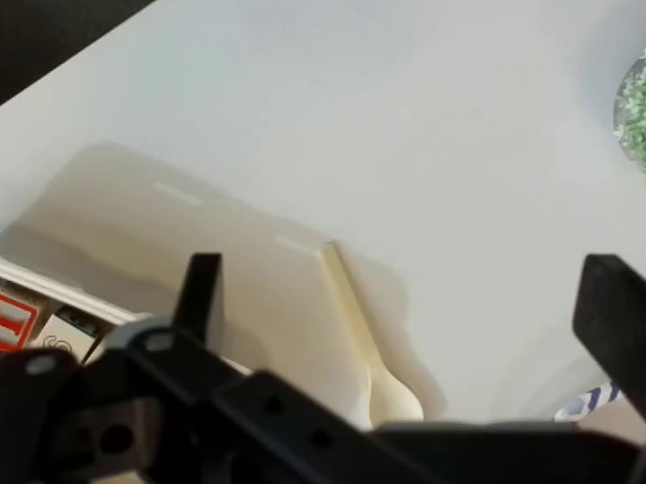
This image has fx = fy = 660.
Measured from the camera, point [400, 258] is 43.9 cm away.
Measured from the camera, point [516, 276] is 45.2 cm away.
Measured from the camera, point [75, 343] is 38.7 cm away.
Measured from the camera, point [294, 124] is 41.2 cm away.
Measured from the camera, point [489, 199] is 43.9 cm away.
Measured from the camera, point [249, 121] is 40.8 cm away.
